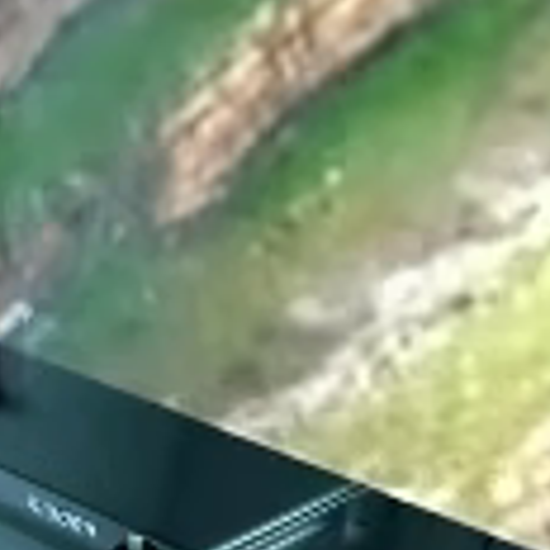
Q: The spot at pixel x=158, y=277 is less than 80 centimeters from camera, true?
A: Yes.
Q: Report the depth value at the spot at pixel x=353, y=210. Use centimetres. Number only.
A: 32.8
Q: Which has the lower depth value, the spot at pixel x=116, y=523 or the spot at pixel x=471, y=538?
A: spot at pixel x=471, y=538
